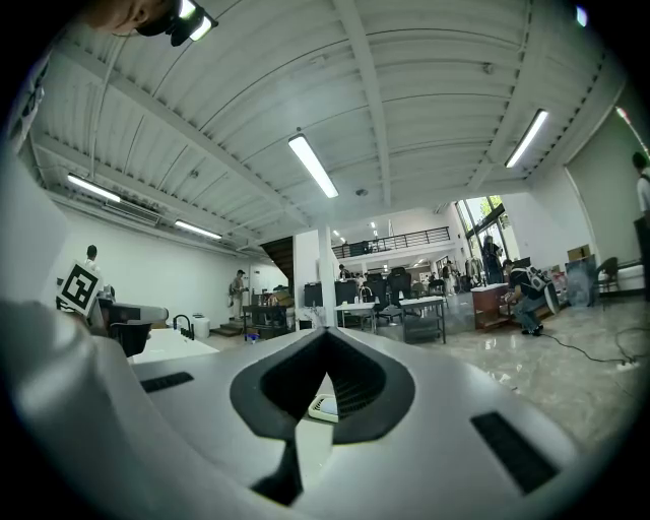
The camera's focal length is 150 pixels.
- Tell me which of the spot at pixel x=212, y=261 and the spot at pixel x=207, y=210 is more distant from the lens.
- The spot at pixel x=212, y=261
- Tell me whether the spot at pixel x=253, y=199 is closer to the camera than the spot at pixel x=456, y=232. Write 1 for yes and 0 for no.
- 1
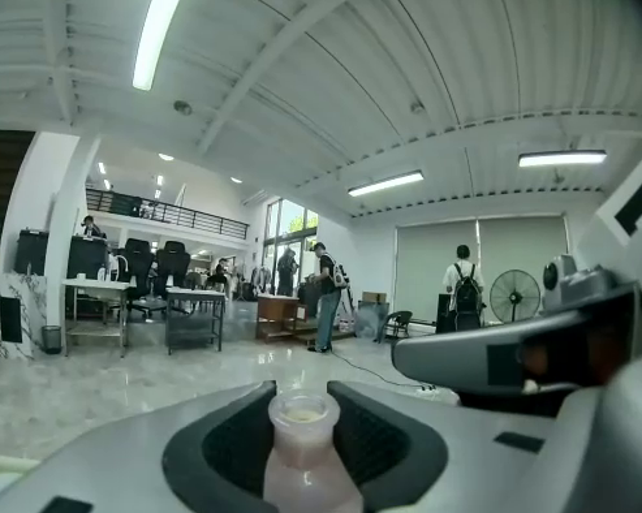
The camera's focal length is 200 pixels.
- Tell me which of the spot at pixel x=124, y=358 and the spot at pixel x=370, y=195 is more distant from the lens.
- The spot at pixel x=370, y=195
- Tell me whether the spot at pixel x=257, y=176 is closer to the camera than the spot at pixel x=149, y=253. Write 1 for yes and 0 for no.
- 0
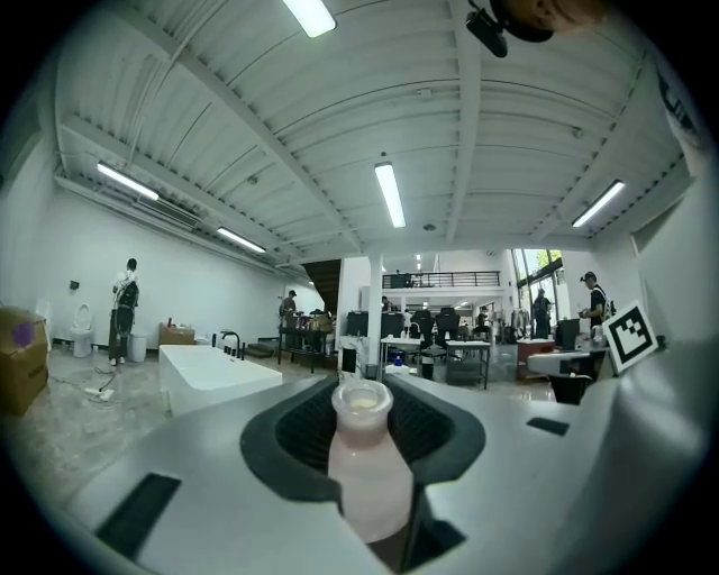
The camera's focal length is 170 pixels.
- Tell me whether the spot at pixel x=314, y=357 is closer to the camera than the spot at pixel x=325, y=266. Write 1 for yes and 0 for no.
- 1
